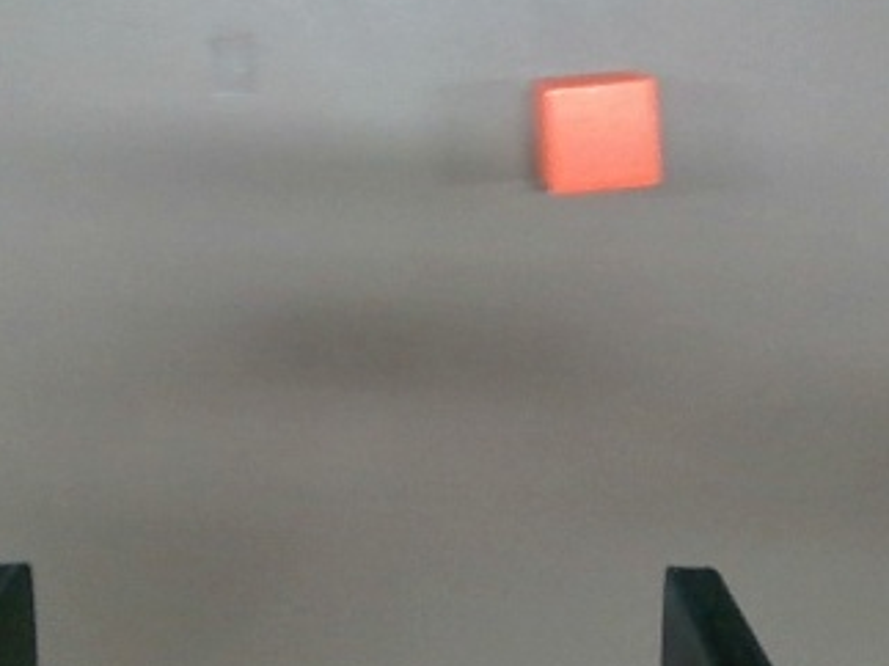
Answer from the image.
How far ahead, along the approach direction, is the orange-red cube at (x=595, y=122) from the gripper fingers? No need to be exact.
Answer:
around 33cm
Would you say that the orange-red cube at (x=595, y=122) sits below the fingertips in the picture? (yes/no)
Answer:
no
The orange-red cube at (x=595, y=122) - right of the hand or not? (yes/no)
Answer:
yes
